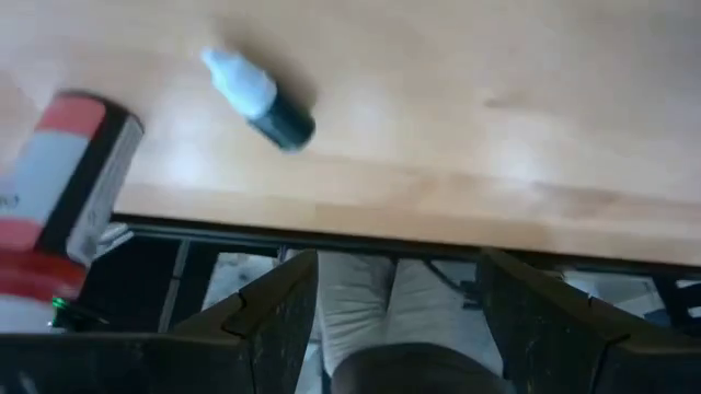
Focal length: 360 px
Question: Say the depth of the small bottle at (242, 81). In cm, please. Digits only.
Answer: 12.8

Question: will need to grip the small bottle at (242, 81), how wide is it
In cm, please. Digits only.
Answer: 1.8

